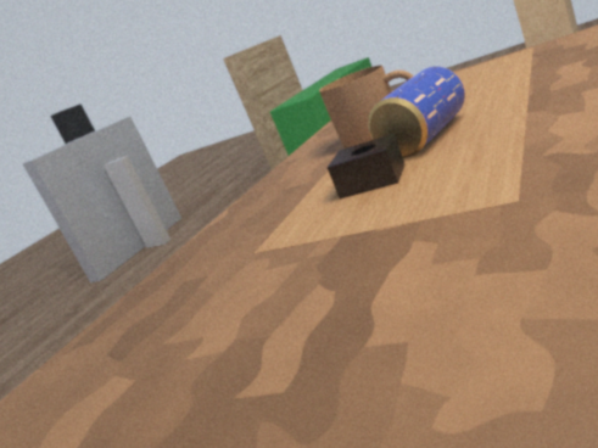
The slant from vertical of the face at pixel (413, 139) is 1 degree.
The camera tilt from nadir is 72 degrees.
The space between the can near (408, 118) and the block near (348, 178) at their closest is 1.7 centimetres.
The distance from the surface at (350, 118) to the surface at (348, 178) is 17.9 centimetres.
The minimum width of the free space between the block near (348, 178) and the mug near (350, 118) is 12.4 centimetres.
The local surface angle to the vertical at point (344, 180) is 0 degrees.
